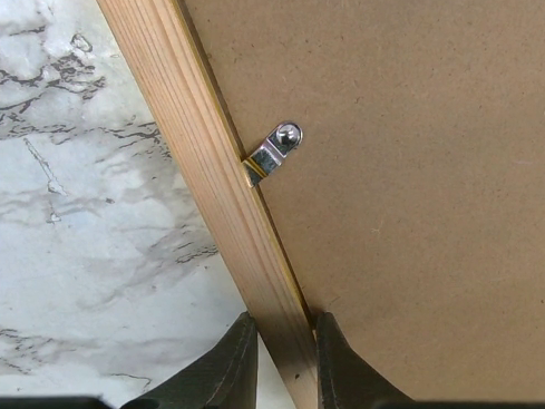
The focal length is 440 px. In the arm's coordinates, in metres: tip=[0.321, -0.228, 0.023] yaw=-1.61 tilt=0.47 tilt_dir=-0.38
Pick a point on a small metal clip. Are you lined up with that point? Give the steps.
Small metal clip: at (283, 139)
Going straight down, the gripper lands at: (288, 322)
Offset right in the picture ≈ 0.001 m
Offset up in the picture ≈ 0.061 m
Picture right, in the arm's axes = (cos(yaw), sin(yaw)) = (cos(-1.61), sin(-1.61)) = (-0.039, -0.999)
Picture up, in the arm's axes = (-sin(yaw), cos(yaw)) = (0.999, -0.039)
Move = offset right × picture right + offset up × picture up = 0.001 × (-0.039, -0.999) + 0.061 × (0.999, -0.039) = (0.061, -0.003) m
Goal = tip + move = (0.321, -0.228) + (0.061, -0.003) = (0.382, -0.231) m
Distance to move = √(0.061² + (-0.003)²) = 0.061 m
Lined up (within 0.02 m)? 0.061 ≥ 0.02, so no
